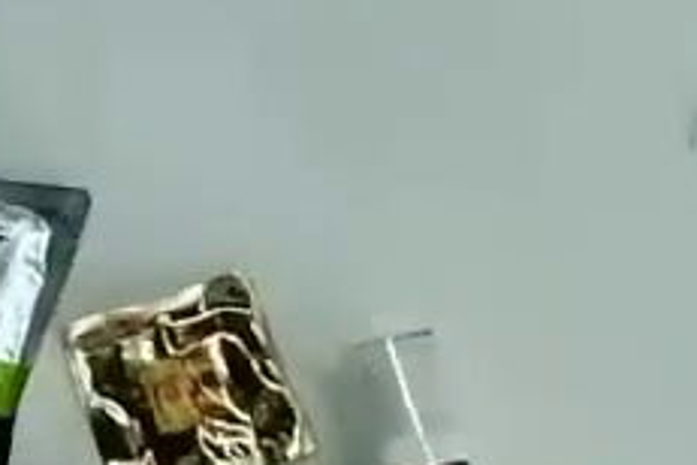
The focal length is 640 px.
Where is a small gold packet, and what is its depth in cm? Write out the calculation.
Location: (182, 378)
Opposite edges: (92, 422), (278, 360)
Span in pixels = √((278 − 92)² + (422 − 360)²) = 196 px
True span ≈ 6.2 cm
Depth = focal length × true span ÷ span in pixels = 640 × 6.2 ÷ 196 = 20.2 cm
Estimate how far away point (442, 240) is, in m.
0.223
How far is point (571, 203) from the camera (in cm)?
23.5
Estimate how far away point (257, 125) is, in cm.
24.0
